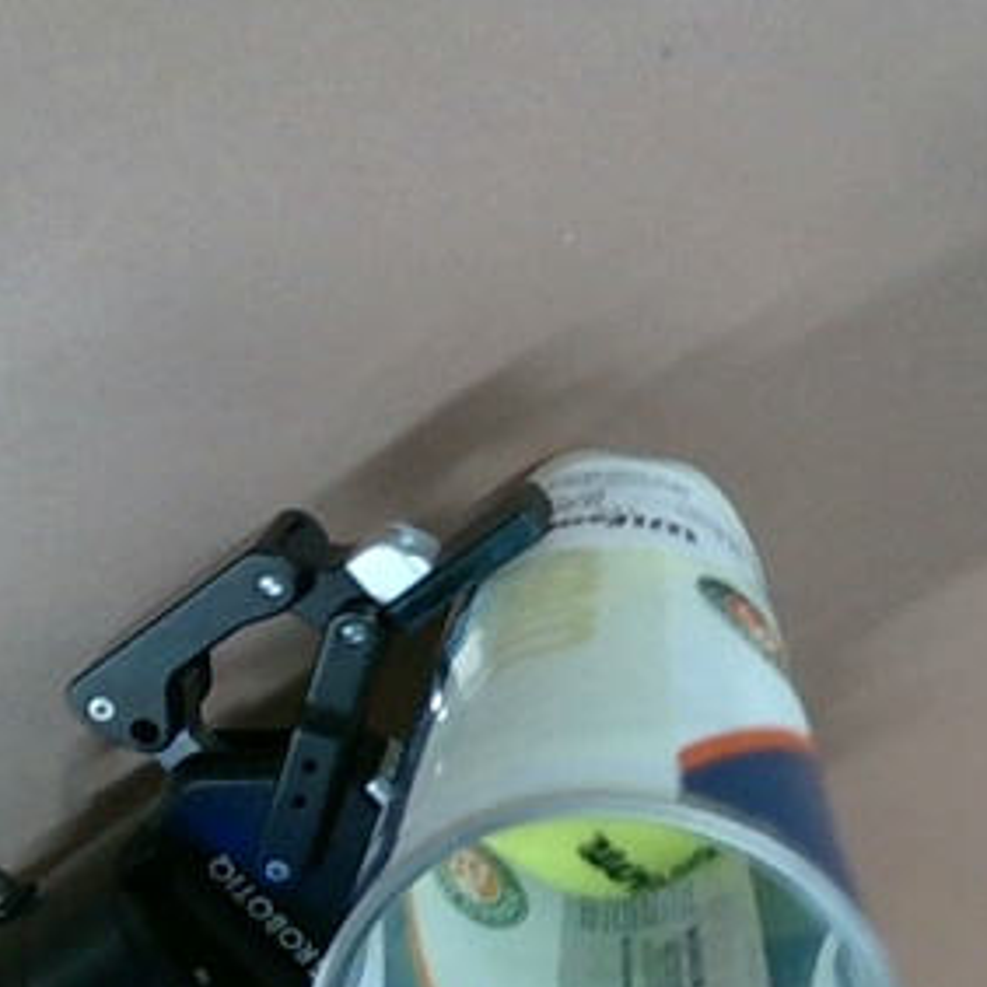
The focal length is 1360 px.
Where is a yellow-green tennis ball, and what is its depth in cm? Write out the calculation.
Location: (582, 855)
Opposite edges: (502, 857), (712, 857)
Apparent size = 712 - 502 = 210 px
Physical size ~ 3.9 cm
Distance from the camera = focal length * physical size / apparent size = 1360 * 3.9 / 210 = 25.3 cm
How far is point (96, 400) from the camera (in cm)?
34.5
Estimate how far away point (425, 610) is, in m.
0.280
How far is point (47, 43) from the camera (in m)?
0.313
